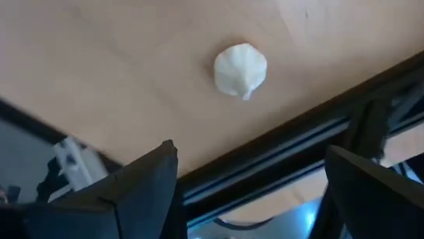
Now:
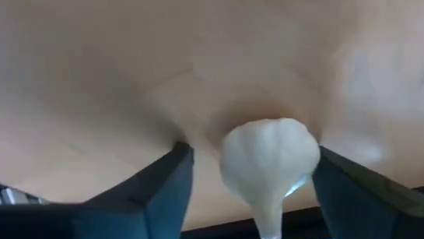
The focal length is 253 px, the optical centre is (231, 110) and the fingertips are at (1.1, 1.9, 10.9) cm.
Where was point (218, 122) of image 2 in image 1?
[209, 55]
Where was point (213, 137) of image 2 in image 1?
[208, 66]
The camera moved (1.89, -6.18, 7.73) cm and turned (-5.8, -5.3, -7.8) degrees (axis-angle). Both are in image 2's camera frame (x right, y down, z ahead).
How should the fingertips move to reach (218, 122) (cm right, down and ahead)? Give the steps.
In image 1: (209, 55)
Lens distortion: small
Corrected for the turn = (209, 55) rotated by (5.8, 5.3, 7.8) degrees = (242, 27)
Disparity in y = 27 − 122 = -95 px
Pixels from centre = 27 − 110 = -83 px
Depth = (focal length × move down − pixels from centre × move ahead) / disparity = (253 × (-6.18) − (-83) × 7.73) / (-95) = (-1563.54 − (-641.59)) / (-95) = -921.95 / (-95) = 9.7 cm
Right of the camera = (x − centre x) × depth / focal length = (218 − 231) × 9.7 / 253 = -0.5 cm
Down from the camera = (y − centre y) × depth / focal length = (122 − 110) × 9.7 / 253 = 0.5 cm
From the fingertips = (right, down, depth) − fingertips = (-0.5, 0.5, 9.7) − (1.1, 1.9, 10.9) = (-1.6, -1.4, -1.2) cm
Between the fingers? maybe
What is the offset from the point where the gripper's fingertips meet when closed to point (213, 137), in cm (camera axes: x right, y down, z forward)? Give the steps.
In image 1: (208, 66)
Lens distortion: small
Corrected for the turn = (208, 66) rotated by (5.8, 5.3, 7.8) degrees = (239, 38)
Disparity in y = 38 − 137 = -99 px
Pixels from centre = 38 − 110 = -72 px
Depth = (focal length × move down − pixels from centre × move ahead) / disparity = (253 × (-6.18) − (-72) × 7.73) / (-99) = (-1563.54 − (-556.56)) / (-99) = -1006.98 / (-99) = 10.2 cm
Right of the camera = (x − centre x) × depth / focal length = (213 − 231) × 10.2 / 253 = -0.7 cm
Down from the camera = (y − centre y) × depth / focal length = (137 − 110) × 10.2 / 253 = 1.1 cm
From the fingertips = (right, down, depth) − fingertips = (-0.7, 1.1, 10.2) − (1.1, 1.9, 10.9) = (-1.8, -0.8, -0.7) cm
Between the fingers? maybe
